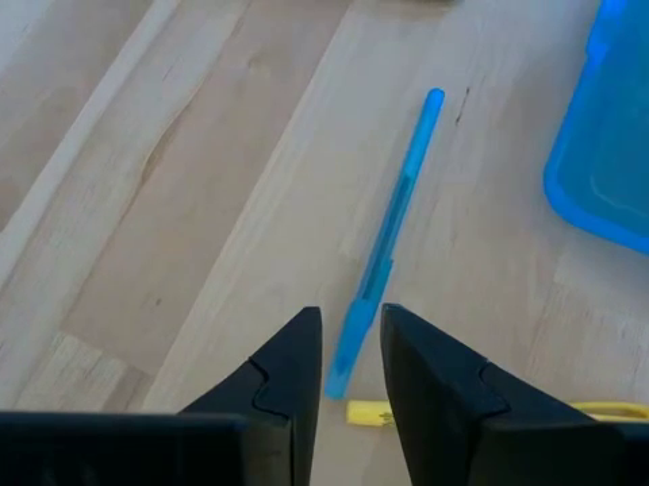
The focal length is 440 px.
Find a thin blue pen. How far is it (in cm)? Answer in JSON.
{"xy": [375, 278], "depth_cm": 19.3}
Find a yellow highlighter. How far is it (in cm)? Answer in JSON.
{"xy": [368, 412], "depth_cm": 17.5}
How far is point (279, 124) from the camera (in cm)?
21.1
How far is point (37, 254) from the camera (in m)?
0.192
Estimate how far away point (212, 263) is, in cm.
19.3
